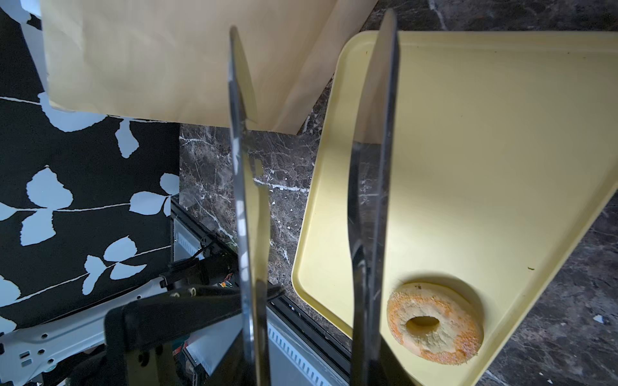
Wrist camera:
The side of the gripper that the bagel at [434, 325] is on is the right.
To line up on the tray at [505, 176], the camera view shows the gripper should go up.
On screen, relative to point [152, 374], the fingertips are higher.
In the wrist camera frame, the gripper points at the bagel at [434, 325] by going down.
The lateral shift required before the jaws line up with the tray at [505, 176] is 19.2 cm to the right.
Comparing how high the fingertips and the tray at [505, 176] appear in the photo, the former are lower.
